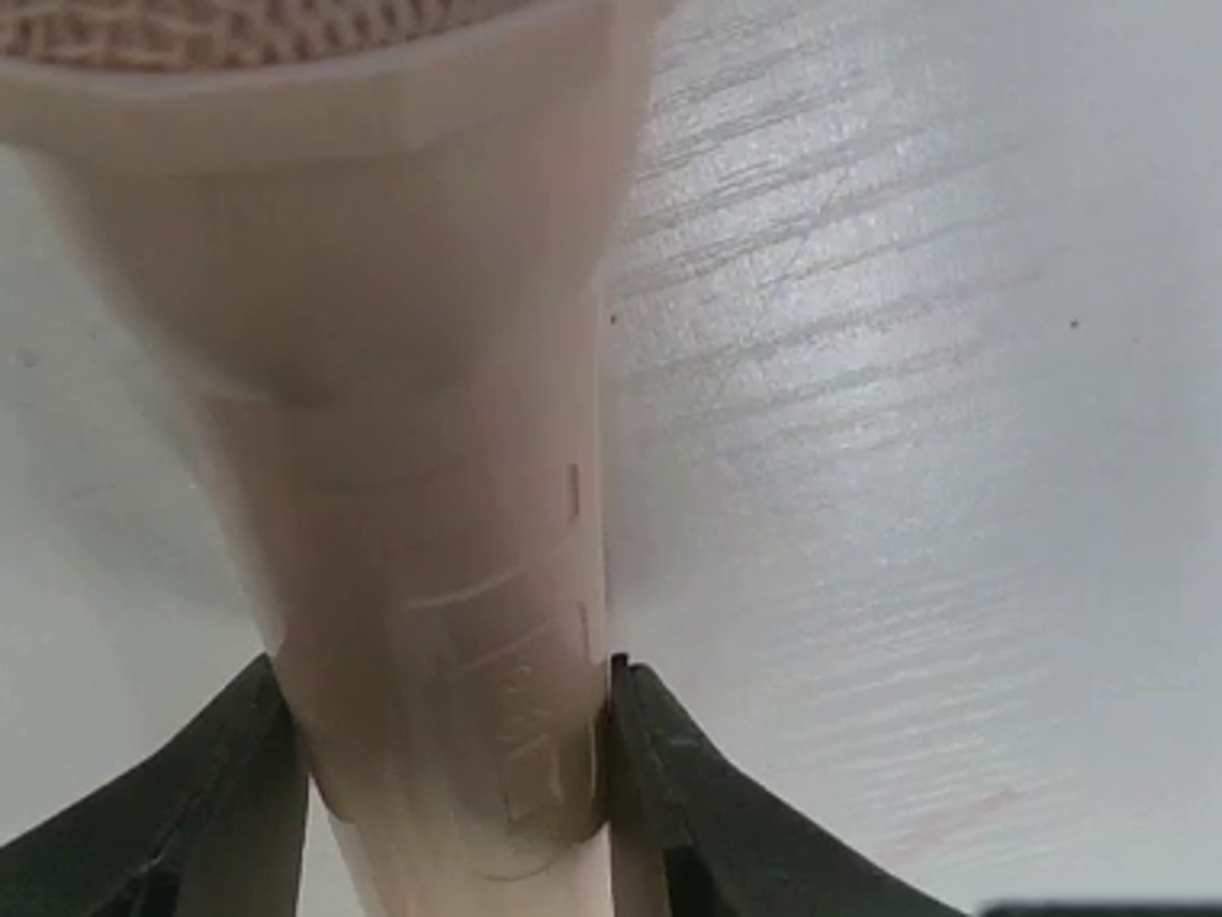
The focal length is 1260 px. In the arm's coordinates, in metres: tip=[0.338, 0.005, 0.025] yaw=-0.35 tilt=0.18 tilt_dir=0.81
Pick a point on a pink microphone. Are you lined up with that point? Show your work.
Pink microphone: at (303, 8)
Where the gripper would land: (462, 688)
Error right in the image ≈ -0.008 m
Error up in the image ≈ 0.086 m
Image right, in the arm's axes = (cos(yaw), sin(yaw)) = (cos(-0.35), sin(-0.35)) = (0.939, -0.343)
Image up, in the arm's axes = (-sin(yaw), cos(yaw)) = (0.343, 0.939)
Move = error right · image right + error up · image up = -0.008 · (0.939, -0.343) + 0.086 · (0.343, 0.939) = (0.022, 0.083) m
Target = tip + move = (0.338, 0.005) + (0.022, 0.083) = (0.360, 0.088) m
Length of the move = √(0.022² + 0.083²) = 0.086 m
Lined up (within 0.02 m)? 0.086 ≥ 0.02, so no
